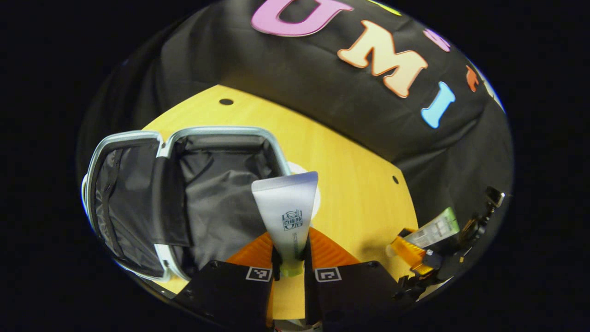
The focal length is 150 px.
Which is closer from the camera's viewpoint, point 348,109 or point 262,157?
point 262,157

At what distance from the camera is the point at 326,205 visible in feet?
1.15

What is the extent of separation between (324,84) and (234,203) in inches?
19.96

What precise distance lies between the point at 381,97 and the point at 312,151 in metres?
0.36

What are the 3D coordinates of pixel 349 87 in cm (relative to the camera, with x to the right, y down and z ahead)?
(19.7, -32.8, 42.9)

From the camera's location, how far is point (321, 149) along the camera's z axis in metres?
0.48

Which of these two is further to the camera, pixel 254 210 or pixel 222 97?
pixel 222 97

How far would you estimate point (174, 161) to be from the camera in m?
0.21

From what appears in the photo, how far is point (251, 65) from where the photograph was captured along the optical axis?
1.325ft

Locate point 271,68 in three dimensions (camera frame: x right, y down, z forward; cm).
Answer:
(-8.4, -40.9, 40.9)

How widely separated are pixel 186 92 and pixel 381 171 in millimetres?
1043

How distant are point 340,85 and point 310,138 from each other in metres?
0.25

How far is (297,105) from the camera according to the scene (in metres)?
0.53

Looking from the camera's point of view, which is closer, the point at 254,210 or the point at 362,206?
the point at 254,210

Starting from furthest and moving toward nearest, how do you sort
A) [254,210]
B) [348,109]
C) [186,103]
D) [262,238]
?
[348,109]
[186,103]
[254,210]
[262,238]

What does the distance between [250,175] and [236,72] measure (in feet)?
1.61

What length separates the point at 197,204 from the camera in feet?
0.70

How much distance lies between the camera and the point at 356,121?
53.5 cm

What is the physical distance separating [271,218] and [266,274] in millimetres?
38

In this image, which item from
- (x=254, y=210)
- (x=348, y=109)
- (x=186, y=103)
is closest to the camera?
(x=254, y=210)

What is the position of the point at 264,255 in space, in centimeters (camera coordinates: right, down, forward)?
(-2.1, 6.8, 8.4)

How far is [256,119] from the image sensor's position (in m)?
0.45

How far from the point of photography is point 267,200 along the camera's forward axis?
7.2 centimetres
